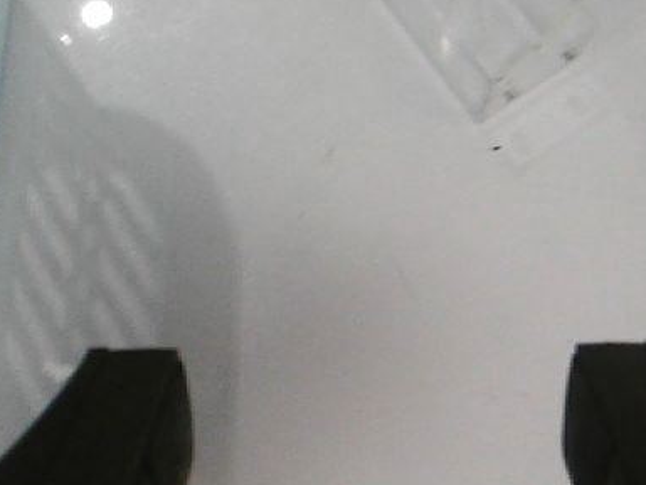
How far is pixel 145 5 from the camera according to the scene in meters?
0.363

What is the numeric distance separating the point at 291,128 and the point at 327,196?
3.3cm

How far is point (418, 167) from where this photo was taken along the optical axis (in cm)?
34.3

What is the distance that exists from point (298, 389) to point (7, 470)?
235mm

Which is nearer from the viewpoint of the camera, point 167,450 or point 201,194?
point 167,450

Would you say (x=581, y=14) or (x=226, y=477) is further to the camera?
(x=581, y=14)

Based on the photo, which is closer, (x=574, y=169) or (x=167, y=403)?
(x=167, y=403)

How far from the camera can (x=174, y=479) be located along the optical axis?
0.358ft

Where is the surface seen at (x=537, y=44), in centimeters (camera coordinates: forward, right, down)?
(35.4, 9.4, -8.6)

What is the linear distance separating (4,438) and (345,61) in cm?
20.0

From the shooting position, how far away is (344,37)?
1.176 ft

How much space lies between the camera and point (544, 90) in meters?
0.350

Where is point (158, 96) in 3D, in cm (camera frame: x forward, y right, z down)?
(35.2, -7.0, -6.2)

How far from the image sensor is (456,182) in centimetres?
34.1

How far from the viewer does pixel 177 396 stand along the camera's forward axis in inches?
4.38

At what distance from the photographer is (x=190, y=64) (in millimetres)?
356

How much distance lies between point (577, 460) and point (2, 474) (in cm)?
7.0

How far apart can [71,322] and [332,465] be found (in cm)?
11.4

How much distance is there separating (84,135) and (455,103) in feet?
0.512

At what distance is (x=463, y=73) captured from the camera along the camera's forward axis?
353 millimetres

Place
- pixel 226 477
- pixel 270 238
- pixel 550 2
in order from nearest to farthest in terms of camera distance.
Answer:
pixel 226 477
pixel 270 238
pixel 550 2

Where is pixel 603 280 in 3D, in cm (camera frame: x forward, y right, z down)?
(33.0, 11.2, 1.5)

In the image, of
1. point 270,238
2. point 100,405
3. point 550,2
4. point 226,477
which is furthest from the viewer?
point 550,2
